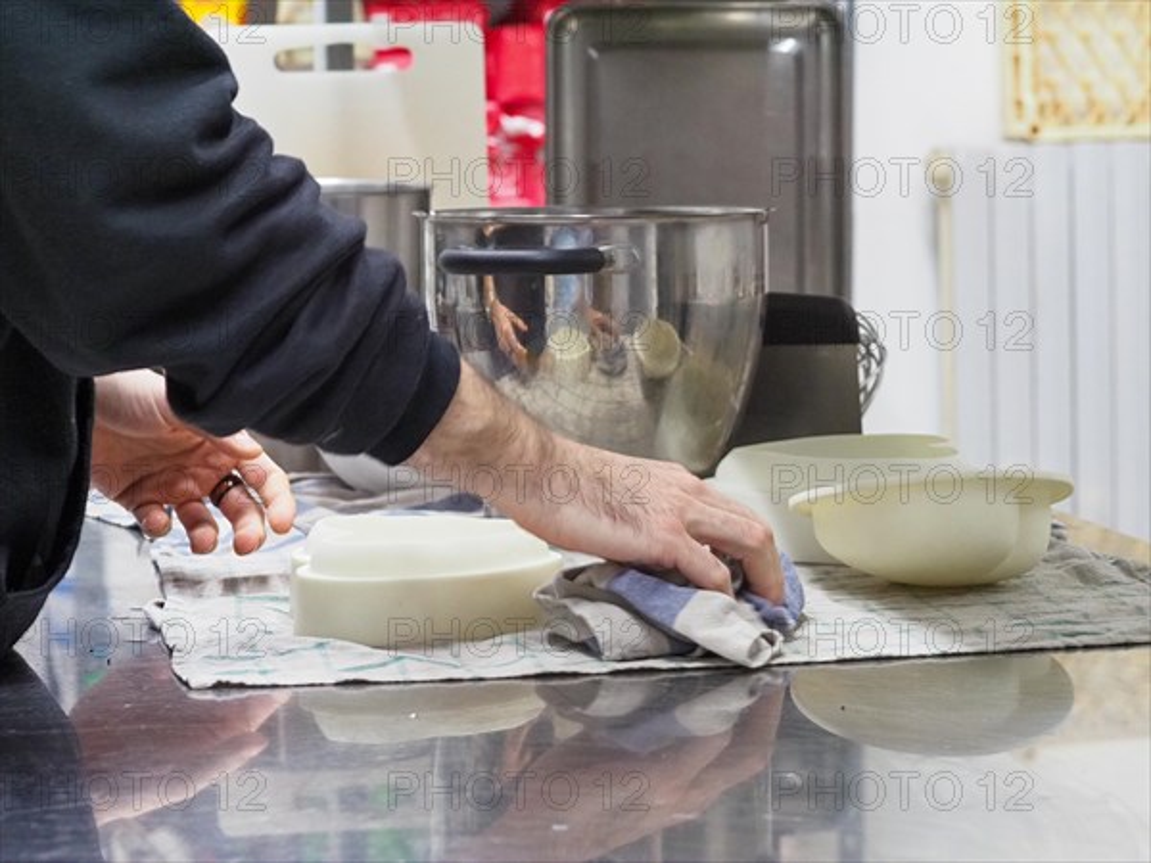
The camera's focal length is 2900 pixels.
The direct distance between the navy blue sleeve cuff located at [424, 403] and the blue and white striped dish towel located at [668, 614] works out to 0.7 feet.
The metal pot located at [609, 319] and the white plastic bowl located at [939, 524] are 1.3 feet apart.
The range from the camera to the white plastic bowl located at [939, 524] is 6.3 feet.
